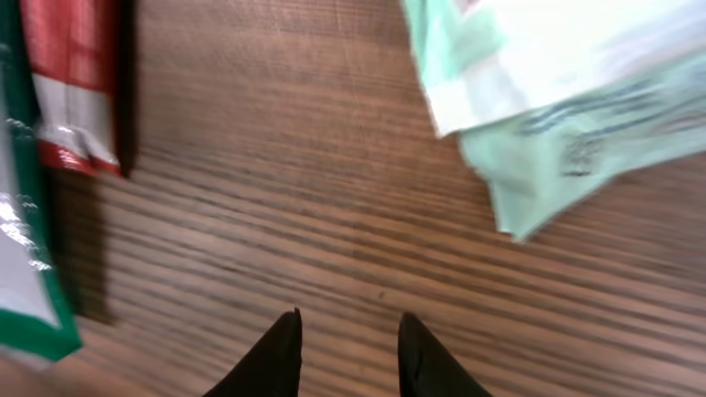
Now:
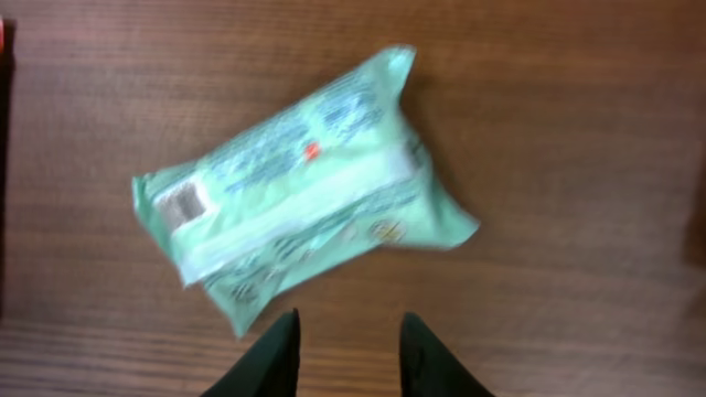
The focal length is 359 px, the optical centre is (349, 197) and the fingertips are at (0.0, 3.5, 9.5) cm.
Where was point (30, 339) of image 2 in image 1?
[173, 189]
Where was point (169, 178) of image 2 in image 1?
out of view
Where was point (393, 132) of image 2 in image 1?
out of view
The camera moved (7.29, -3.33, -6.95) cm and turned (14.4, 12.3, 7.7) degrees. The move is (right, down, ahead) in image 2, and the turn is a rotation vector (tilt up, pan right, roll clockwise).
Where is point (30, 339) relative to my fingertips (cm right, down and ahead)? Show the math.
In image 1: (173, 189)
Lens distortion: small, but the point shifts too little to triangulate reliably
Estimated depth: about 17.4 cm
Right of the camera: about -15.7 cm
Down from the camera: about 7.0 cm
From the fingertips = (right, down, depth) - fingertips = (-15.7, 7.0, 17.4) - (0.0, 3.5, 9.5) = (-15.7, 3.5, 7.9) cm
Between the fingers? no
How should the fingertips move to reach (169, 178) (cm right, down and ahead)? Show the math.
In image 1: out of view, so can't triangulate
Estimated depth: about 14.5 cm
Right of the camera = (x - centre x) * depth / focal length = (169 - 349) * 14.5 / 359 = -7.3 cm
Down from the camera = (y - centre y) * depth / focal length = (178 - 197) * 14.5 / 359 = -0.8 cm
From the fingertips = (right, down, depth) - fingertips = (-7.3, -0.8, 14.5) - (0.0, 3.5, 9.5) = (-7.3, -4.3, 5.0) cm
Between the fingers? no
